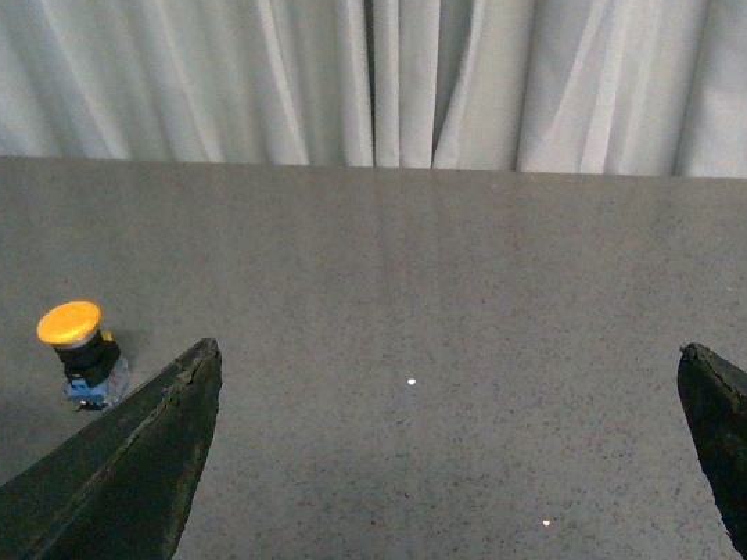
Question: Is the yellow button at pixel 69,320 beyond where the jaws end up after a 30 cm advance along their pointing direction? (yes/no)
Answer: No

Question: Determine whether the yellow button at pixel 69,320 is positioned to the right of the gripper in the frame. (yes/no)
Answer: No

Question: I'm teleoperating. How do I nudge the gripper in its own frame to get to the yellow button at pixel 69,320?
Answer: Left by 22.8 cm, down by 15.9 cm, forward by 20.6 cm

